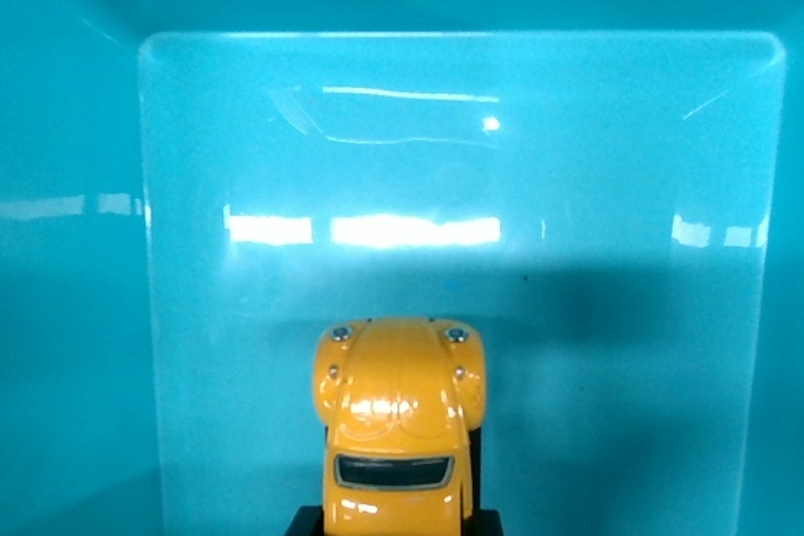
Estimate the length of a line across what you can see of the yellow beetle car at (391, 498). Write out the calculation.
Physical span ~ 3.8 cm
Edge pixels: (324, 498), (473, 498)
Span in pixels = 473 - 324 = 149 px
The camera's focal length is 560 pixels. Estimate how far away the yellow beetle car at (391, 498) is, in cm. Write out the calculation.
Distance = focal length * physical span / span in pixels = 560 * 3.8 / 149 = 14.3 cm
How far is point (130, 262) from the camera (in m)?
0.195
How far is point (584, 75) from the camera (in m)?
0.188
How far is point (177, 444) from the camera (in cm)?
21.4
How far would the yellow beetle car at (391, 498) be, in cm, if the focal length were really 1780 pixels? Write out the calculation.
Distance = focal length * physical span / span in pixels = 1780 * 3.8 / 149 = 45.4 cm
